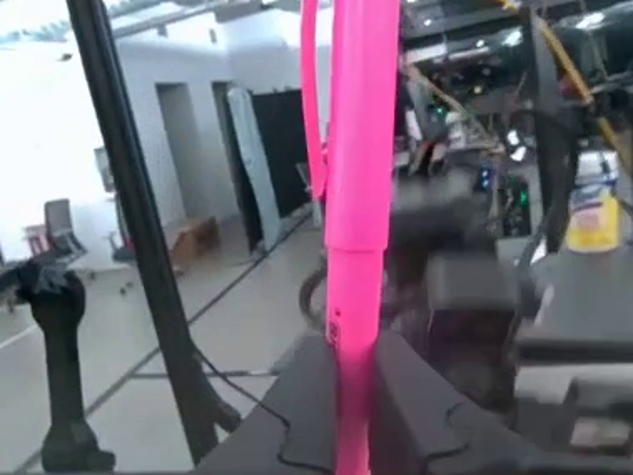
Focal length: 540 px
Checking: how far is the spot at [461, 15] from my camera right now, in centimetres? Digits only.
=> 516.8
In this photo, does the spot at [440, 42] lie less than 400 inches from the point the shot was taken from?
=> yes
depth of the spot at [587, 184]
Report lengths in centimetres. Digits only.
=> 123.0
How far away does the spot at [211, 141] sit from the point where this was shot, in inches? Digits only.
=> 235.6
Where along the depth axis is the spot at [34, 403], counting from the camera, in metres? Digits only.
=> 3.201
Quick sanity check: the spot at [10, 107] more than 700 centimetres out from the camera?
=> no
